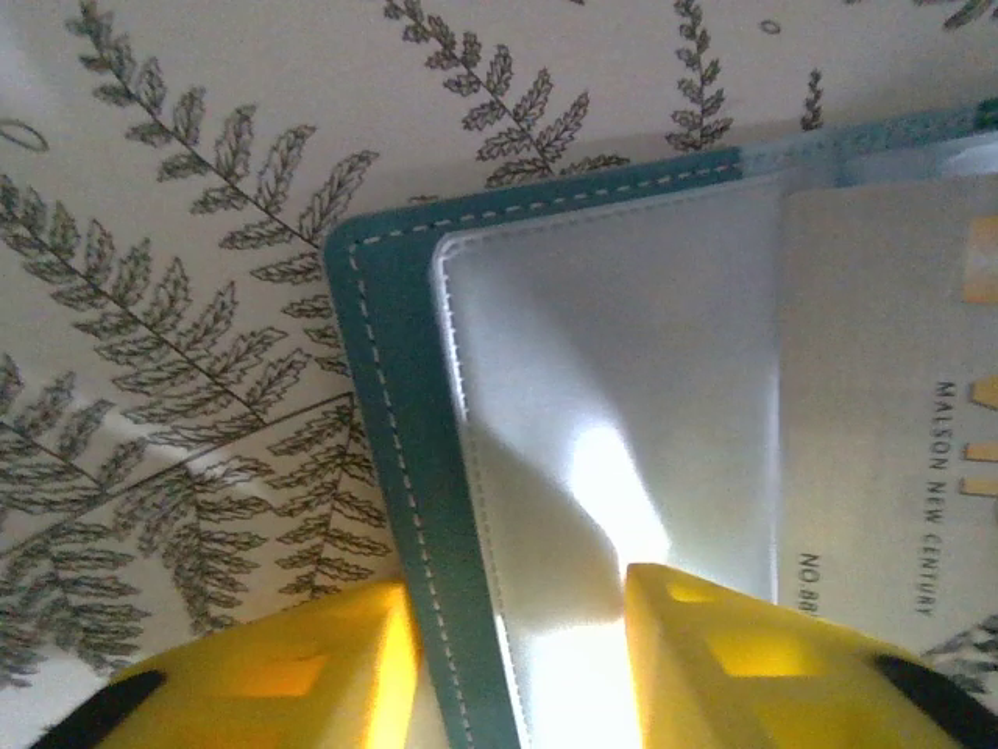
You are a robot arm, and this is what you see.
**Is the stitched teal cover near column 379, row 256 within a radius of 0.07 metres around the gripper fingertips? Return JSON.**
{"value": true}

